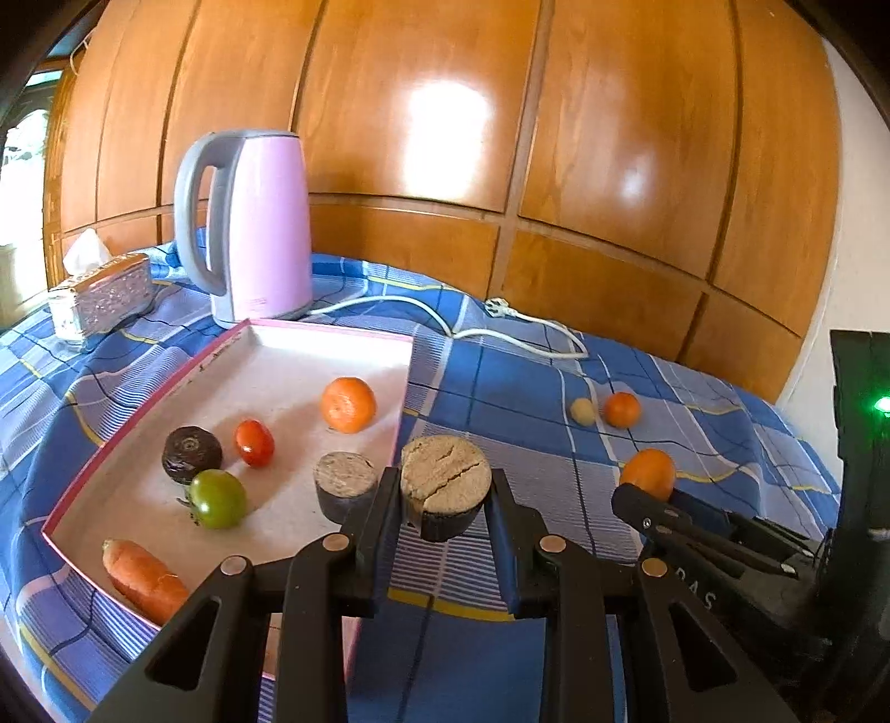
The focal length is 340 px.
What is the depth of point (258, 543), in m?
0.15
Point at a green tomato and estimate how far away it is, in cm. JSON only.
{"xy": [217, 499], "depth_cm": 14.1}
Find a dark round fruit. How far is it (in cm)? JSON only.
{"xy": [191, 454], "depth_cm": 16.4}
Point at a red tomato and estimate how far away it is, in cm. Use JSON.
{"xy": [255, 442], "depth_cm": 18.6}
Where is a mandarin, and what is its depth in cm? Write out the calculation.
Pixel: (349, 405)
Edges: (348, 377), (348, 434)
Size in pixels = 434 - 377 = 57 px
Real size ≈ 3.9 cm
Distance = focal length * real size / size in pixels = 340 * 3.9 / 57 = 23.3 cm
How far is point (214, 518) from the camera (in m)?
0.14
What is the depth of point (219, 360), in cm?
27.2
